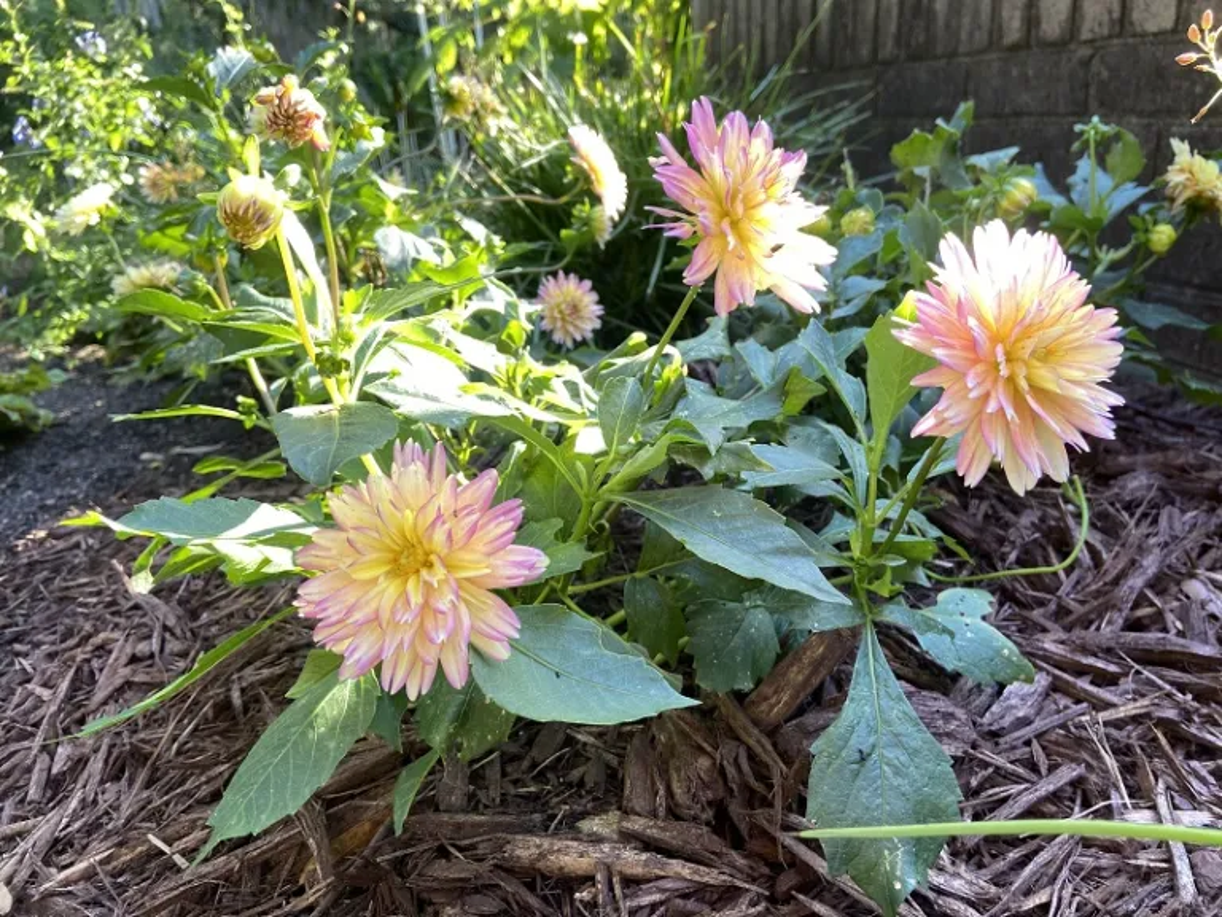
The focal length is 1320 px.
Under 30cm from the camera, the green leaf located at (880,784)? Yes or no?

no

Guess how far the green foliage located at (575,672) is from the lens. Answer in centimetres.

52.0cm

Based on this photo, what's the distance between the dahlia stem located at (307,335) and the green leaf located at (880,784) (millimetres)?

317mm

